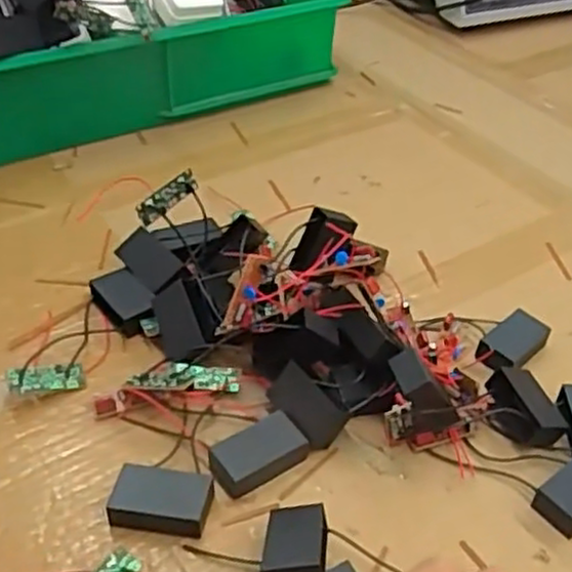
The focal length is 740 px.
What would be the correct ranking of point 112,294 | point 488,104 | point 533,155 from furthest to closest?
point 488,104 > point 533,155 > point 112,294

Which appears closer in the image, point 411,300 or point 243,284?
point 243,284

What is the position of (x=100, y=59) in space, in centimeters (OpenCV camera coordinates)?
(-14.9, -18.4, 63.3)

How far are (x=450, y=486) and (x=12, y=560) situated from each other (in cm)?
23.3

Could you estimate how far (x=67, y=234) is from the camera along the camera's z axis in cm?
59.1

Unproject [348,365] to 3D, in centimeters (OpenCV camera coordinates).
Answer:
(4.0, 5.0, 46.6)

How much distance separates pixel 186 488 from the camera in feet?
1.284

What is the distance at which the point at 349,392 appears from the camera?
440 millimetres

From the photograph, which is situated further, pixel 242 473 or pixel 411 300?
pixel 411 300

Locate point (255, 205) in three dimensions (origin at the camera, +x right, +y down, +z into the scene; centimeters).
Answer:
(-2.4, -6.6, 62.2)

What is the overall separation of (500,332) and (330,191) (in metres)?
0.219

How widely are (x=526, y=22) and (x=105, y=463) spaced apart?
826 mm

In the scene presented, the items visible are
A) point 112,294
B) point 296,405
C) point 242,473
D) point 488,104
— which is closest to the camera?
point 242,473

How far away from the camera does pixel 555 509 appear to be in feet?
1.282

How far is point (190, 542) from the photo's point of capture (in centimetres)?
38.8

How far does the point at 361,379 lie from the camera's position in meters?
0.441

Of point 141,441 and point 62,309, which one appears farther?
point 62,309

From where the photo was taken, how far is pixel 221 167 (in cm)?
67.0

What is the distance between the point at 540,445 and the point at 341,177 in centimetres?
31.6

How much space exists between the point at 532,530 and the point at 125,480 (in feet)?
0.729

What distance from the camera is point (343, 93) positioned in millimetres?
788

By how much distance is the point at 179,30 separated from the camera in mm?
661

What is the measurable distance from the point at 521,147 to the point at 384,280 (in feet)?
0.924
